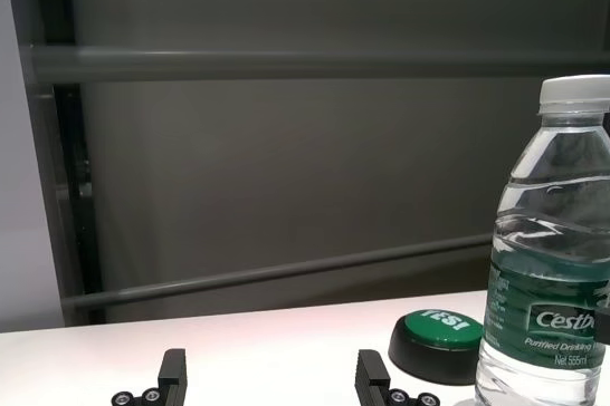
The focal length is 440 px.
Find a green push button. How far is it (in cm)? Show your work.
Location: (439, 331)
Edges: (428, 380), (440, 309)
Span in pixels = √((440 − 428)² + (380 − 309)²) = 72 px
Physical span ≈ 6.3 cm
Depth = focal length × physical span / span in pixels = 440 × 6.3 / 72 = 38.5 cm
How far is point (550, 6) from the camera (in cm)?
99.6
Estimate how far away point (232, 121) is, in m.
0.897
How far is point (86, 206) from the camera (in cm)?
89.2
